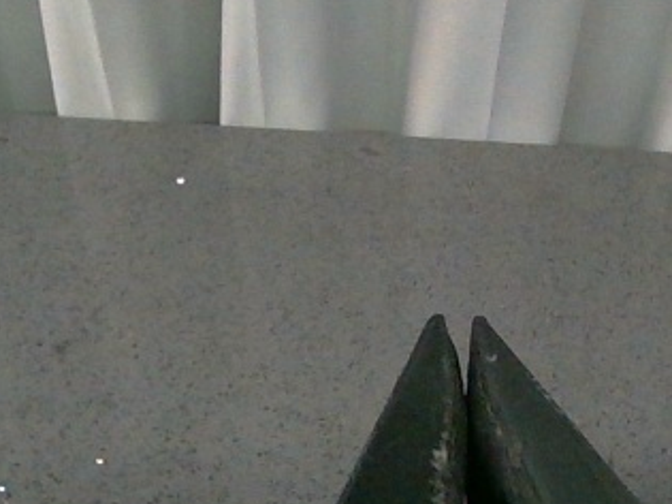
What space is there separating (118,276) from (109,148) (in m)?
0.163

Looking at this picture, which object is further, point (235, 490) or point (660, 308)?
point (660, 308)

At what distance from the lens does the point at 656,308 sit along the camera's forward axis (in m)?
0.520

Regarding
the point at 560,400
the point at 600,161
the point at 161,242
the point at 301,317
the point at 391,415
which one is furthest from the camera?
the point at 600,161

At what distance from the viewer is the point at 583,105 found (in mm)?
673

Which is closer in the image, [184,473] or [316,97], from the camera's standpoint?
[184,473]

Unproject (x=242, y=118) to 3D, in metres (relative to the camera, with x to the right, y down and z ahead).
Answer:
(-0.076, -0.108, 0.685)

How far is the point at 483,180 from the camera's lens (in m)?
0.637

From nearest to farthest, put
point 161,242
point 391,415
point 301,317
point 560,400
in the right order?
point 391,415 → point 560,400 → point 301,317 → point 161,242

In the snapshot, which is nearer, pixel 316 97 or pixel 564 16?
pixel 564 16

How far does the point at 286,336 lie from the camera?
1.629ft

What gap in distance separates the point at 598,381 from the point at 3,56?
1.708 feet

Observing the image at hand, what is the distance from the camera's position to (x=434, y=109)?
2.200 ft

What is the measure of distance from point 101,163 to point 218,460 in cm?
30.0

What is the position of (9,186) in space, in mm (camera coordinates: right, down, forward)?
(-233, -47, 614)

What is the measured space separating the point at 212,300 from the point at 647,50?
0.382 m

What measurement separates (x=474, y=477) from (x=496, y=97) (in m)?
0.599

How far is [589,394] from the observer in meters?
0.463

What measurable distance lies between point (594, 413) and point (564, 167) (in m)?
0.254

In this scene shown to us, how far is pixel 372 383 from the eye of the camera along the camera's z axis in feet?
1.531

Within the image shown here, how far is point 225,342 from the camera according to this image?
1.611 ft

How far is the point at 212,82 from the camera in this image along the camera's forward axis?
688 millimetres

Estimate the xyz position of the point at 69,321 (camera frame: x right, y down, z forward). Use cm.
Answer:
(-15.3, 3.9, 50.1)
